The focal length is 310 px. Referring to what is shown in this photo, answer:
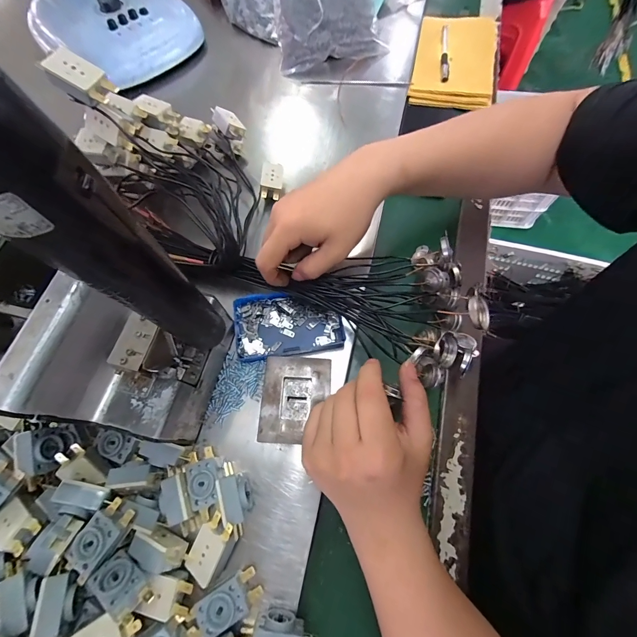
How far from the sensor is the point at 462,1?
636 millimetres

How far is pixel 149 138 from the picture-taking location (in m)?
0.345

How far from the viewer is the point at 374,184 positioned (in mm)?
278

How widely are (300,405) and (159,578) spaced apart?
0.554 feet

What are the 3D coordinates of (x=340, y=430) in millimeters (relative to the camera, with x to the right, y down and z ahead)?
(15, 77, 214)

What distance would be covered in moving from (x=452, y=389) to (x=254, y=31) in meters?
0.663

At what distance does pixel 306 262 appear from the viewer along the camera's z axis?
297 millimetres

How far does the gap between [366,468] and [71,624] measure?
0.838 ft

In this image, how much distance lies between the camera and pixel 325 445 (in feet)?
0.712

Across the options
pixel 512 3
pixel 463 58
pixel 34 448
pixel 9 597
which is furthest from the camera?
pixel 512 3

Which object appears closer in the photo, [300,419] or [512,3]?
[300,419]

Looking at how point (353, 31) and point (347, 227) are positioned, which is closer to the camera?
point (347, 227)

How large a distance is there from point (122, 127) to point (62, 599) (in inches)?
15.14

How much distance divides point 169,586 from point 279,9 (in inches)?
28.27

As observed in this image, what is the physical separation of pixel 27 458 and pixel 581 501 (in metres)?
0.444

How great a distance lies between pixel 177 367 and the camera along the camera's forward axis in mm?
253

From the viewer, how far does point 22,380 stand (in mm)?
188

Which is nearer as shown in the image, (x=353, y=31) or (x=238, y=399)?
(x=238, y=399)

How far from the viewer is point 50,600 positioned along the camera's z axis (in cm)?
22.8

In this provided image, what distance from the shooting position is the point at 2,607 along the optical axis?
0.722ft

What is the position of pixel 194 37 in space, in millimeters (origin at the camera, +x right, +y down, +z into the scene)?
(-205, -463, 518)

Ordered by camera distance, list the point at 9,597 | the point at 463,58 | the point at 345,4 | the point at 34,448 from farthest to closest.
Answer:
1. the point at 463,58
2. the point at 345,4
3. the point at 34,448
4. the point at 9,597

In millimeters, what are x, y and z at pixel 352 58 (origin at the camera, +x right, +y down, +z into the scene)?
(57, -432, 521)
